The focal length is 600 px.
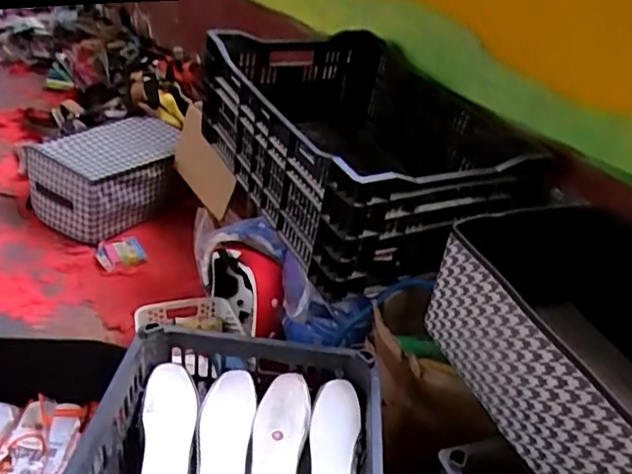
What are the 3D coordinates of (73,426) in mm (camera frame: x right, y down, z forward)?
(-390, 305, 964)

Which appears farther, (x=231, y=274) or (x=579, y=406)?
(x=231, y=274)

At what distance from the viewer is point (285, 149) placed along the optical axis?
102.8cm

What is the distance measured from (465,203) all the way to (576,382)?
0.41 m

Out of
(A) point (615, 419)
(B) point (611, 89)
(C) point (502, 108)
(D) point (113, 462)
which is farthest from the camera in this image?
(C) point (502, 108)

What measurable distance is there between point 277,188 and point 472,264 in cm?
40.5

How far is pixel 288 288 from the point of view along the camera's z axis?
1.08 meters

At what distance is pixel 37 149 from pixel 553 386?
5.023 feet

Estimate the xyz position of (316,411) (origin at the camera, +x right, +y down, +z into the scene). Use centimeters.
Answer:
(0.1, 24.2, 83.3)

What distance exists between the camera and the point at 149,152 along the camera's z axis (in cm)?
164.6

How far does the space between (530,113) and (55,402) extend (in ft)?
3.29

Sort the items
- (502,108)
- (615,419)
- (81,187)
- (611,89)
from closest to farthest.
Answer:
(615,419), (611,89), (502,108), (81,187)

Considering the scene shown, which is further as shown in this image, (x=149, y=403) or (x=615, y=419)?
(x=149, y=403)

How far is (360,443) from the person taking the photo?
0.78m

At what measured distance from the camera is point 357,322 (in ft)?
3.33

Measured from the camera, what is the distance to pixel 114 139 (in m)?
1.64

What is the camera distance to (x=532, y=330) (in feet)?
2.18

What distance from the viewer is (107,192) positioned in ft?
4.94

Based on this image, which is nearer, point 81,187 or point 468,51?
point 468,51

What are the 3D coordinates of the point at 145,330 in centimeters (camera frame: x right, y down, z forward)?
(-23.5, 12.9, 82.8)

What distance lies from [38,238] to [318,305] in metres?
0.93

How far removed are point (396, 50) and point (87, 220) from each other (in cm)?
91.0

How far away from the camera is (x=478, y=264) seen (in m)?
0.75
